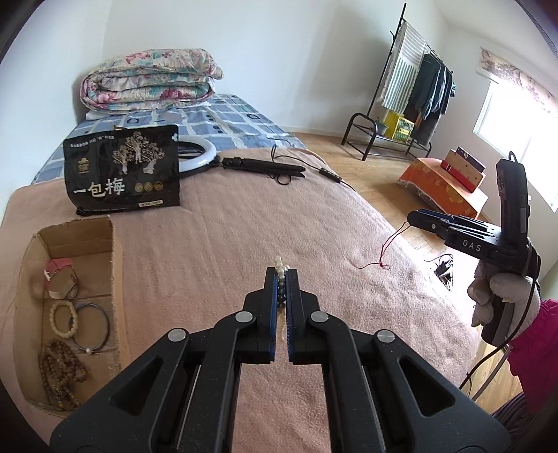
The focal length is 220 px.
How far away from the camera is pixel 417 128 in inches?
78.11

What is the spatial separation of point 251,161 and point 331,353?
50.1cm

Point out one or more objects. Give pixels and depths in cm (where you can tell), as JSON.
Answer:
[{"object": "pearl necklace", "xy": [281, 265]}, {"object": "black snack bag", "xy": [122, 167], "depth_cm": 29.3}, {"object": "ring light", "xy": [197, 153]}, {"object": "folded quilt", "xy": [150, 78], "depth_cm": 72.4}, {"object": "cardboard box", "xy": [115, 265], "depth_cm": 19.7}, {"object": "red cord", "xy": [382, 263]}]

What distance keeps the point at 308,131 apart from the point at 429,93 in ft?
4.58

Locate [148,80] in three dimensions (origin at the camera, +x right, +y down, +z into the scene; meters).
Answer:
(-0.629, -0.666, 0.720)

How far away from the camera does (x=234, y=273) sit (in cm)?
30.1

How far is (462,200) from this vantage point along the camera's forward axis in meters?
1.13

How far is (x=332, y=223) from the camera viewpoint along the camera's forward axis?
44.2 centimetres

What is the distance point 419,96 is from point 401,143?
59.2 centimetres

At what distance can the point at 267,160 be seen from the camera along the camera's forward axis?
0.58 meters

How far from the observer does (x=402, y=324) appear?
0.934ft

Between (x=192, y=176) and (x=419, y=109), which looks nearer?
(x=192, y=176)

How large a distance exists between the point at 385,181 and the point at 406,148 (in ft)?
5.30

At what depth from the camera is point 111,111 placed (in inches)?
27.41

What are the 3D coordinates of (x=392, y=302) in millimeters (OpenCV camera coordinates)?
(195, 144, 316)

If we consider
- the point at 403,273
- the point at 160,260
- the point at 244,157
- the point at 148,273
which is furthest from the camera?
the point at 244,157

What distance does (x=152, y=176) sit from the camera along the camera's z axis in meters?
0.32

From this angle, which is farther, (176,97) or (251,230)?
(176,97)
